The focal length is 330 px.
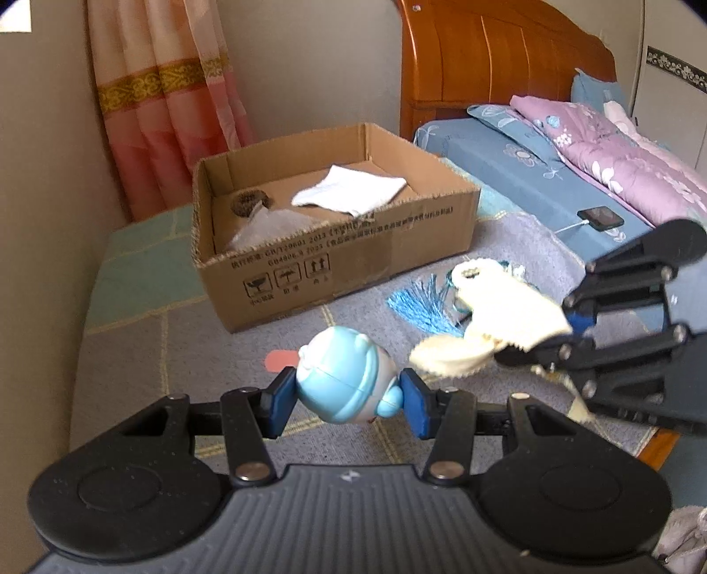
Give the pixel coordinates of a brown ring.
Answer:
[248, 203]

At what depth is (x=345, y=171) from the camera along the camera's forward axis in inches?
16.31

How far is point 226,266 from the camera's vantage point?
21.9 cm

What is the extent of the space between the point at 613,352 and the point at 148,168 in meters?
0.762

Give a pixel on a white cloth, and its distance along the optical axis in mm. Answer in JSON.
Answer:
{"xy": [354, 192], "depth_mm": 374}

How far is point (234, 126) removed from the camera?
665mm

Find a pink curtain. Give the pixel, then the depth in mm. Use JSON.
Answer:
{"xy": [168, 97], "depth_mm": 497}

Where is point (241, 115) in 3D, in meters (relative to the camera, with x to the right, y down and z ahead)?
(-0.280, -0.469, 0.727)

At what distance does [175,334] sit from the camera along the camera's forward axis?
0.265 m

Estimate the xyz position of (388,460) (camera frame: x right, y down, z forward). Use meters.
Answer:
(0.025, 0.105, 0.192)

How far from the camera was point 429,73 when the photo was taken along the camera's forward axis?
0.912 metres

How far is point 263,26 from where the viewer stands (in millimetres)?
749

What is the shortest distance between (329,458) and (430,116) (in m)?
1.156

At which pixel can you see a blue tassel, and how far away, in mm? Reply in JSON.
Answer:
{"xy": [420, 303], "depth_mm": 281}

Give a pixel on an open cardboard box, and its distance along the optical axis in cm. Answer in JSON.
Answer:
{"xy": [336, 230], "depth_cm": 24.0}

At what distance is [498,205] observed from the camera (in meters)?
0.403

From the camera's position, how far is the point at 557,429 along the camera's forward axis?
72mm

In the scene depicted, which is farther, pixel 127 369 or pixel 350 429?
pixel 127 369

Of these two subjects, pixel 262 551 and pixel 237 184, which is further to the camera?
pixel 237 184

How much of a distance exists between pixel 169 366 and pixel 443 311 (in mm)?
236

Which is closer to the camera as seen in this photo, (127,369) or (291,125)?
(127,369)

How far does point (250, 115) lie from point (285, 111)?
12.2 cm

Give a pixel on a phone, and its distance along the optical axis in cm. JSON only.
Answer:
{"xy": [601, 219], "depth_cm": 59.5}
